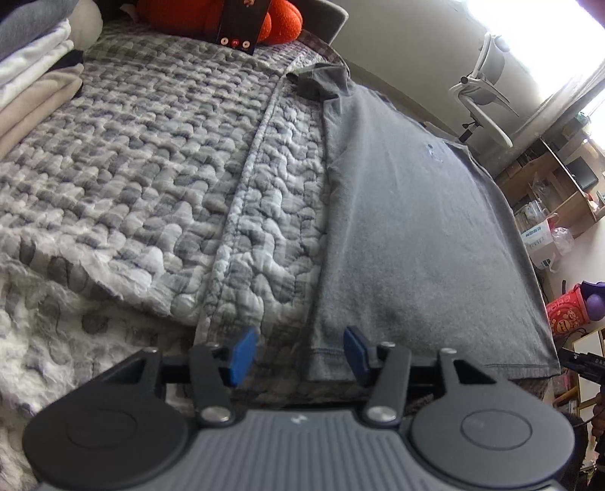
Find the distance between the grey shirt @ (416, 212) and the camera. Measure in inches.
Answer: 11.5 in
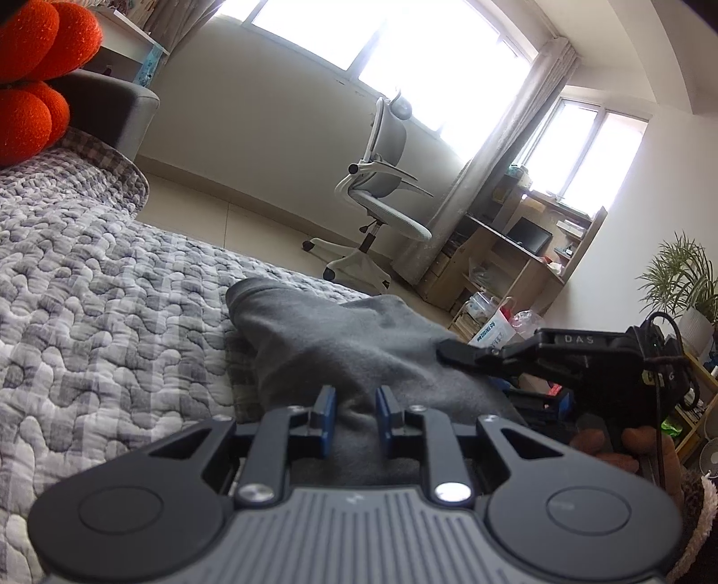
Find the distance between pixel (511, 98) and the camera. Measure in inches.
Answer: 73.6 in
